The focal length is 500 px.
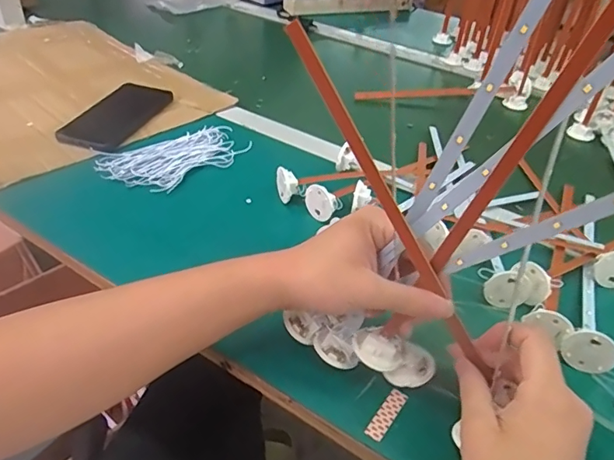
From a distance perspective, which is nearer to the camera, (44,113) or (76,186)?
(76,186)

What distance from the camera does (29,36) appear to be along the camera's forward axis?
895 mm

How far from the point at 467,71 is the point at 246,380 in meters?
0.771

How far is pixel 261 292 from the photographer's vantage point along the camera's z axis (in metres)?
0.337

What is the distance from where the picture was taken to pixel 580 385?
0.389 metres

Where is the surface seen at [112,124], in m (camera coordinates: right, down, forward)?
(-0.254, -0.137, 0.655)

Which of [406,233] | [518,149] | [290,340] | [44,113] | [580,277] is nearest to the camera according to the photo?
[518,149]

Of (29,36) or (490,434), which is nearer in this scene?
(490,434)

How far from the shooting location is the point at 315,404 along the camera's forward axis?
37.2cm

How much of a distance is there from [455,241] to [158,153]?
16.18 inches

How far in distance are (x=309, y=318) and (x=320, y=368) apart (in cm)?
3.9

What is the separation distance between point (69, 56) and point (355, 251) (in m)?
0.741

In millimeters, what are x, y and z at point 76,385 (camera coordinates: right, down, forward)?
(-146, 99, 319)

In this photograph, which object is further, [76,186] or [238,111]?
[238,111]

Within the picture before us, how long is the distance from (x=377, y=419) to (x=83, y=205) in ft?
1.236

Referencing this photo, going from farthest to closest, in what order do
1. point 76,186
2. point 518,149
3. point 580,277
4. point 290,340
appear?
point 76,186 > point 580,277 > point 290,340 > point 518,149

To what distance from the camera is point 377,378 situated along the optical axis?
1.257ft

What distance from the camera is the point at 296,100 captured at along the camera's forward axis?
123.2 cm

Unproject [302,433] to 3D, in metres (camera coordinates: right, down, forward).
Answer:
(-0.010, 0.467, 1.151)

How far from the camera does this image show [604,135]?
0.749m

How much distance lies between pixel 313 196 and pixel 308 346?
7.16 inches

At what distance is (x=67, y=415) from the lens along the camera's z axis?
32.8cm

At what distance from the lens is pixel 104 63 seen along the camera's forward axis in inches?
32.60
